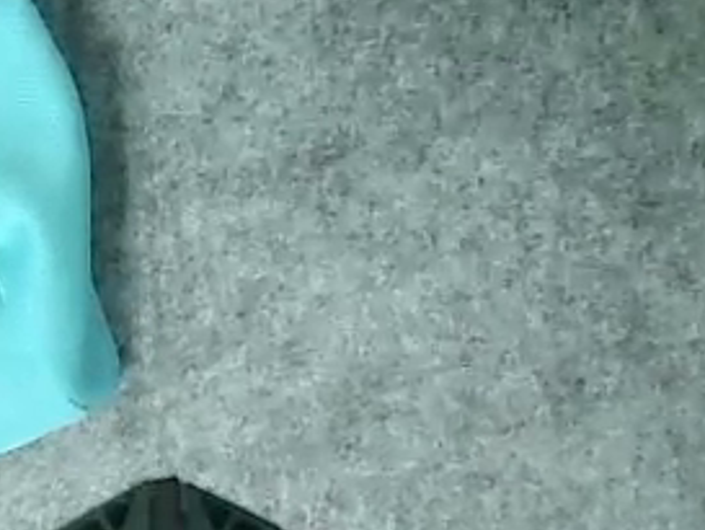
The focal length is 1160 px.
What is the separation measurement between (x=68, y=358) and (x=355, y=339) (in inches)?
2.20

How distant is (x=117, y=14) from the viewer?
0.215 metres

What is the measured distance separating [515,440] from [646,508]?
0.029m

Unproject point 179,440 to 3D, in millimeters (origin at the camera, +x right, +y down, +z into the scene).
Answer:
(-35, 35, 229)

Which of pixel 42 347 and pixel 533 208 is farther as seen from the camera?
pixel 533 208

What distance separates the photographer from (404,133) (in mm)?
220

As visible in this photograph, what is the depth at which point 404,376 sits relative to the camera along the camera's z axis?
0.747 ft

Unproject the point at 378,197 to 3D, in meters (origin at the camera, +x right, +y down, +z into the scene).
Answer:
(0.005, -0.013, 0.222)

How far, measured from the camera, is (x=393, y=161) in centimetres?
22.1

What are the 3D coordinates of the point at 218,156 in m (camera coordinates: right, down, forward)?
(-0.025, -0.021, 0.220)

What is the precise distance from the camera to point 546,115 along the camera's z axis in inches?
8.66

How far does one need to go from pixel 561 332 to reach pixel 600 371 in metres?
0.011

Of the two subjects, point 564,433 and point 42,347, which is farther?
point 564,433

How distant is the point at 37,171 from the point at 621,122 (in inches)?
4.17

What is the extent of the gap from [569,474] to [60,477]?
0.101 m

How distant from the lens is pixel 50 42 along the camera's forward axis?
19.7 centimetres

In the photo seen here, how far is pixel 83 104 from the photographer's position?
0.218m

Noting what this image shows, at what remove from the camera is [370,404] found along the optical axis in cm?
22.9

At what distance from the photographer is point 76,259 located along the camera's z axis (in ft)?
0.653

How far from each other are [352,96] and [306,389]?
0.187 ft
